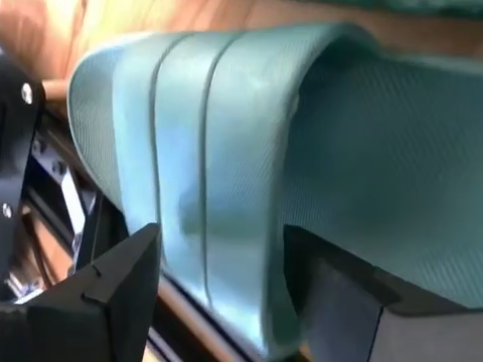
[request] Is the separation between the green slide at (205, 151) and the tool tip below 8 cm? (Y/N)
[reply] Y.
